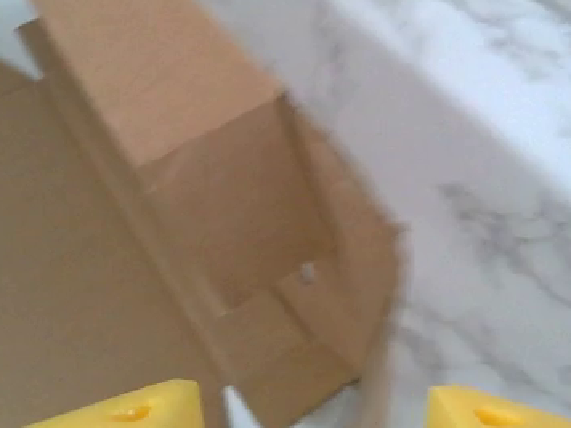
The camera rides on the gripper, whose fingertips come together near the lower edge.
Query: How far does the hand need to go straight ahead to be even with the brown cardboard paper box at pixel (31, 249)? Tell me briefly.
Result: 9.2 inches from the fingertips.
Query: teleop check: sideways distance from claw to the brown cardboard paper box? Tell me briefly.
Result: From here, 6.3 inches to the left.
